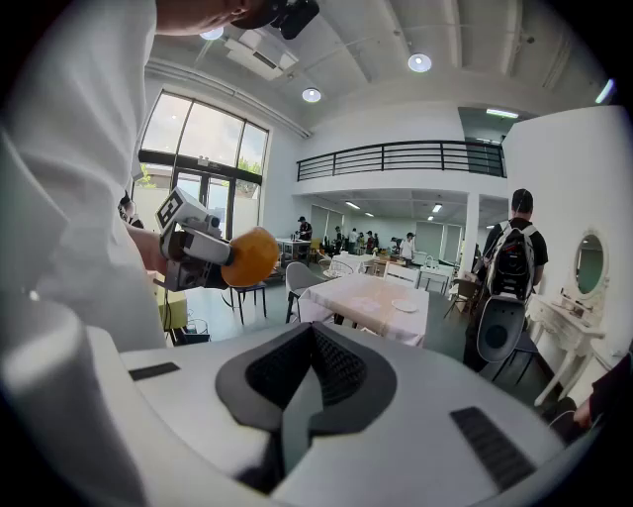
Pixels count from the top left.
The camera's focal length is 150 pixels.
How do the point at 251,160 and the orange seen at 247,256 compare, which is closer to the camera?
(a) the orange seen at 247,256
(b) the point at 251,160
a

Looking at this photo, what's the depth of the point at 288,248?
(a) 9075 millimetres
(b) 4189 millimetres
b

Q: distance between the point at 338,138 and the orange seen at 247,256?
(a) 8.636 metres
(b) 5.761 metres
b

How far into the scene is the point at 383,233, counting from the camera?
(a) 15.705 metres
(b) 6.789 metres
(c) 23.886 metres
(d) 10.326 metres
b

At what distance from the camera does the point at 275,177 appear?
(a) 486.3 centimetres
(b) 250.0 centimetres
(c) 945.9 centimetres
a

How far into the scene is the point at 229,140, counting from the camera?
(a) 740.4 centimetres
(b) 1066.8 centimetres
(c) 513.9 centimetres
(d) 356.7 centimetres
d

